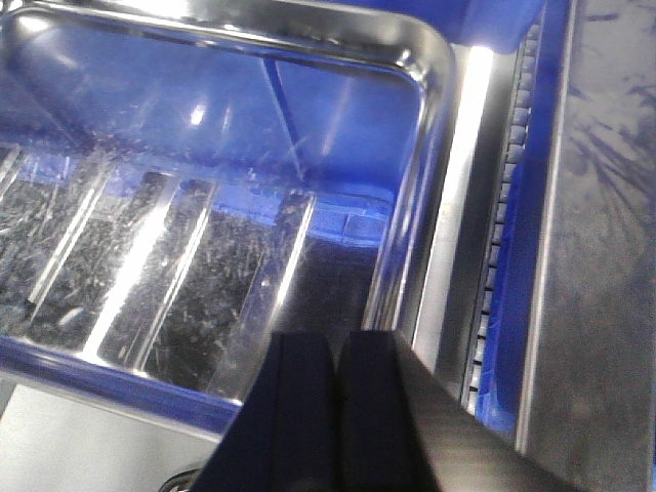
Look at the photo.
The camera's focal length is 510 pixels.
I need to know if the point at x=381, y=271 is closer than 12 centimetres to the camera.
No.
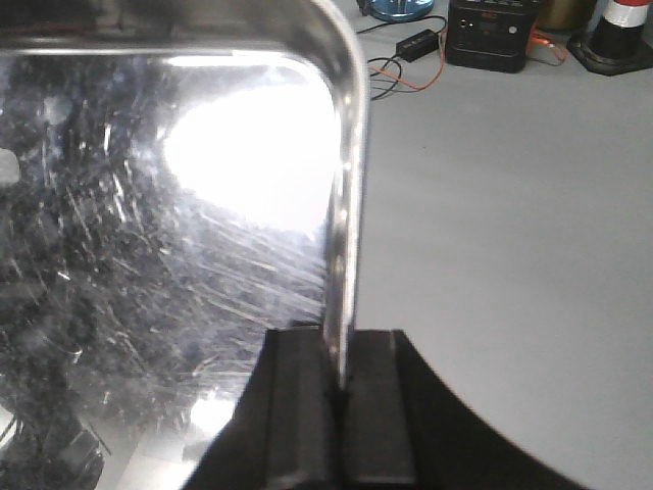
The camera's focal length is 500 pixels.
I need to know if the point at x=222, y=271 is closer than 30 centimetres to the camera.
Yes.
